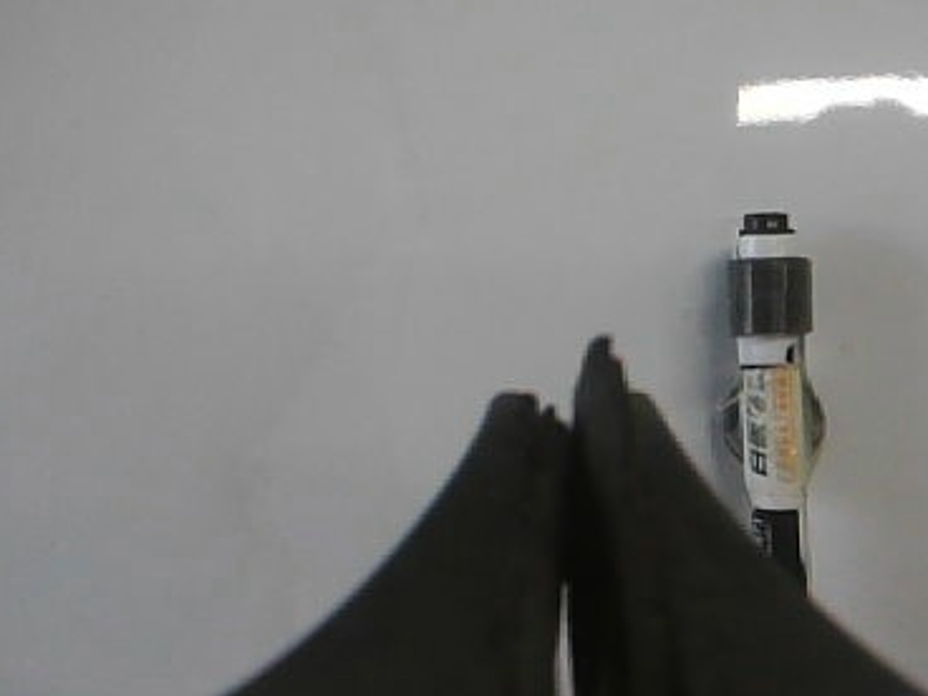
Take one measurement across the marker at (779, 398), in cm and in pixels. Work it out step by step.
Real size ≈ 2.4 cm
Endpoints: (730, 398), (815, 398)
Size in the image = 815 - 730 = 85 px
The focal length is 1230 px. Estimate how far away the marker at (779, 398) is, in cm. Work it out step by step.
Depth = focal length · real size / size in the image = 1230 · 2.4 / 85 = 34.7 cm
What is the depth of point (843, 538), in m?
0.364
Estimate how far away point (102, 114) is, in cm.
37.9
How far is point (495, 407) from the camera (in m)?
0.126
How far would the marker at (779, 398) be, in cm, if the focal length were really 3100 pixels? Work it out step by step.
Depth = focal length · real size / size in the image = 3100 · 2.4 / 85 = 87.5 cm
